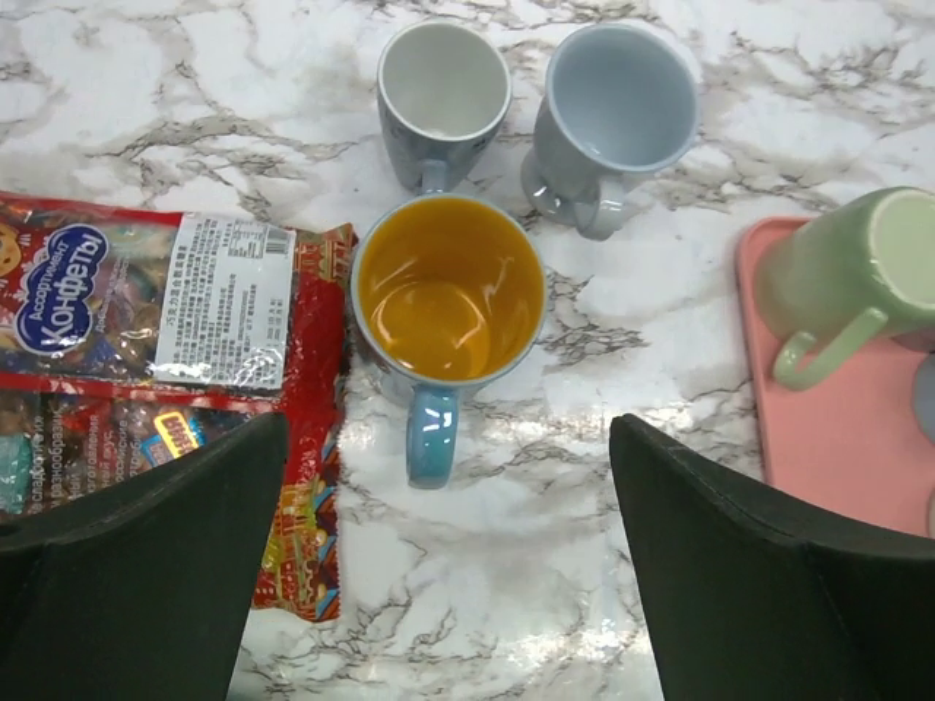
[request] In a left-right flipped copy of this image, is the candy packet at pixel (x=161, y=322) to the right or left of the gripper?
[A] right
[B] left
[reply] [A]
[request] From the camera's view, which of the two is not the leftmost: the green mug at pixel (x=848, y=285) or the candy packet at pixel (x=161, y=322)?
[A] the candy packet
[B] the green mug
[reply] [B]
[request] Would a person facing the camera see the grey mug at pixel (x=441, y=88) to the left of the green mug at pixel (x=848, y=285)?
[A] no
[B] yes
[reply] [A]
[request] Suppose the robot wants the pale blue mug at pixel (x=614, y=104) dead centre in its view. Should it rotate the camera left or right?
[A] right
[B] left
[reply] [A]
